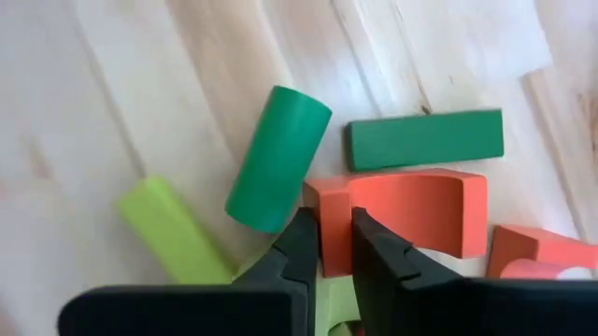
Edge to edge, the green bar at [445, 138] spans 2.3 centimetres.
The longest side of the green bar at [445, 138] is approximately 7.4 centimetres.
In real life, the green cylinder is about 6.0 centimetres long.
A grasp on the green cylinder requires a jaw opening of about 2.7 centimetres.
